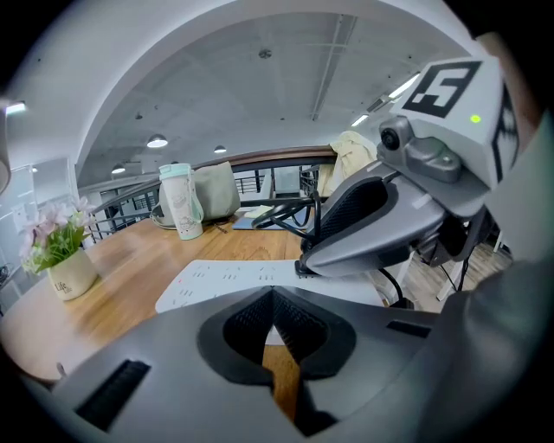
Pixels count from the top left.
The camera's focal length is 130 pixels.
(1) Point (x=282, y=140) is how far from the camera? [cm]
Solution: 432.7 centimeters
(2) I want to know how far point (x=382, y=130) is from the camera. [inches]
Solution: 2.7 inches
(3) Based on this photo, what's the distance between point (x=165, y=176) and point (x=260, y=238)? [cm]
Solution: 26.0 centimeters
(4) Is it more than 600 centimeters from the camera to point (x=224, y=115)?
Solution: No
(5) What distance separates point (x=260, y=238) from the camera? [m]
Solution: 0.284 meters
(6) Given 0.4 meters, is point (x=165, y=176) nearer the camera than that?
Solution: Yes
